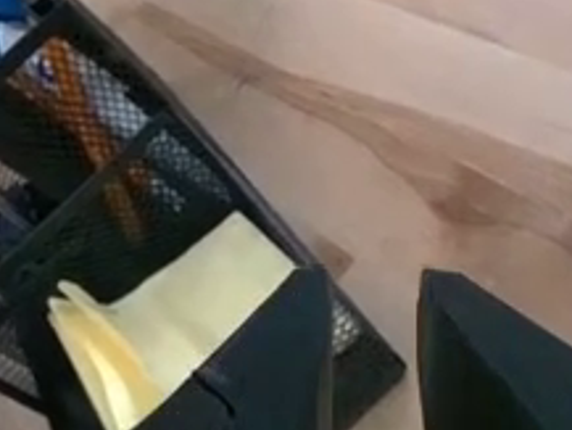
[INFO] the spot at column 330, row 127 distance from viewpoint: 31.3cm.
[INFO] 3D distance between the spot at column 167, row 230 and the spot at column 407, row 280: 8.7cm.
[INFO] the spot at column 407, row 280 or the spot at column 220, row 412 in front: The spot at column 220, row 412.
